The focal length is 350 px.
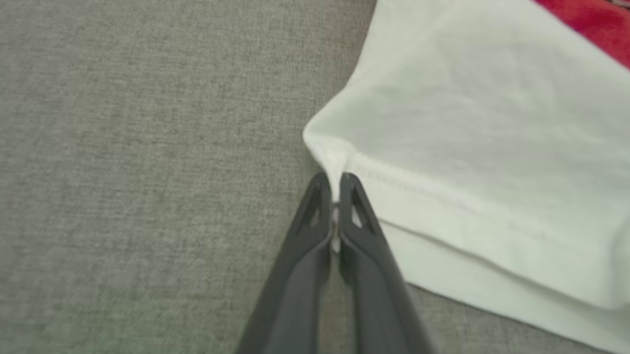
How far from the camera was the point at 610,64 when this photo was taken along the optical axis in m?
0.089

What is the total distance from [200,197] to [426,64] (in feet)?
0.239

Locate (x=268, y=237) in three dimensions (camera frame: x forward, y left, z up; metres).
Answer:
(0.093, 0.013, -0.016)

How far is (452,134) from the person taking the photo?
9.7cm

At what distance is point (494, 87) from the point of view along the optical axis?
0.303ft

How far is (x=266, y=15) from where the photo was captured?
0.446ft

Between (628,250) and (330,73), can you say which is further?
(330,73)

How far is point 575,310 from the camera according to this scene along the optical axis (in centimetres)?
9.2

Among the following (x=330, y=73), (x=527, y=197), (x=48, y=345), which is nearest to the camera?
(x=48, y=345)

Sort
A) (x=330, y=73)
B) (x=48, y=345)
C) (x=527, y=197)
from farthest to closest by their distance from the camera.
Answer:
(x=330, y=73) > (x=527, y=197) > (x=48, y=345)

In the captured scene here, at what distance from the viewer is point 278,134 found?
4.28 inches

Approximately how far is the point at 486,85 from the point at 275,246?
0.239ft

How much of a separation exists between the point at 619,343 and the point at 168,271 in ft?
0.400

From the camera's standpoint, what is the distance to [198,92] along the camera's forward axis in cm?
11.3

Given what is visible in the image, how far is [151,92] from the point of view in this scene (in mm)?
112

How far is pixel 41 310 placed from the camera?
8.1cm

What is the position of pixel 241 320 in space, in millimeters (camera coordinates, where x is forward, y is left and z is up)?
(84, 18, -35)

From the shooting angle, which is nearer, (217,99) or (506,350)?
(506,350)

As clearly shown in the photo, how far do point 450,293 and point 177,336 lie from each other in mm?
71

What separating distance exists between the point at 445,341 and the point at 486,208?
3.9 centimetres

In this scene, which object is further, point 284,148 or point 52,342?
point 284,148

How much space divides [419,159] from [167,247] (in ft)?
0.242

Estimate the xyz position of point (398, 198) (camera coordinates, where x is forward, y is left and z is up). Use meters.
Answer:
(0.099, -0.024, -0.006)
